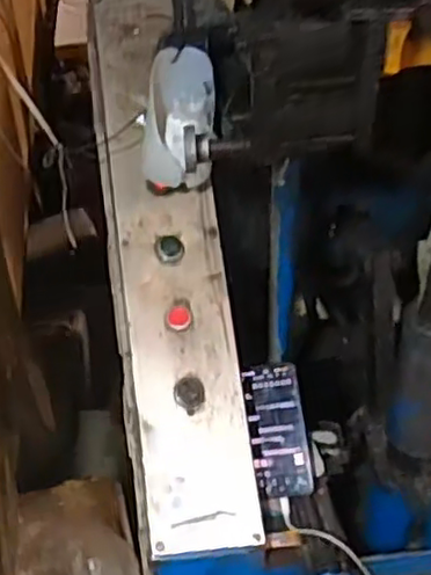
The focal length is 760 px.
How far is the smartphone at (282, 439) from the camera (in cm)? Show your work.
Edge pixels: (270, 364), (290, 498)
Physical size across the line of sight ≈ 16.4 cm
Size in pixels = √((290 − 270)² + (498 − 364)²) = 135 px
Distance = focal length × physical size ÷ size in pixels = 760 × 16.4 ÷ 135 = 92.3 cm
